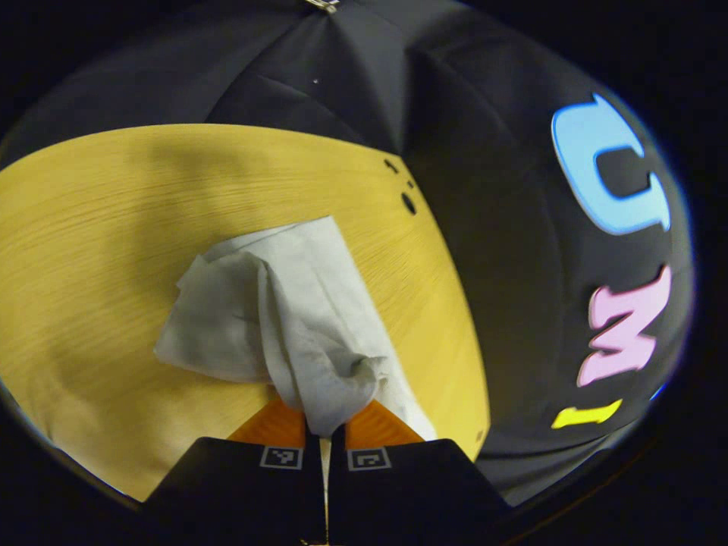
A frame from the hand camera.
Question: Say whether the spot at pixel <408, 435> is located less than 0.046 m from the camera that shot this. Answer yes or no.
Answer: No.

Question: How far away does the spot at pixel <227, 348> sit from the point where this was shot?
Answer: Around 0.124 m.

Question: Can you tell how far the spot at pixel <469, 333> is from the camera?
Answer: Around 0.454 m.

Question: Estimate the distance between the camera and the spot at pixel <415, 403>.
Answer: Around 0.261 m.

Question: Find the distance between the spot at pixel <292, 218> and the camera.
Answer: Around 0.215 m.

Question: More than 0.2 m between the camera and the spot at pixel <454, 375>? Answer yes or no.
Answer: Yes.

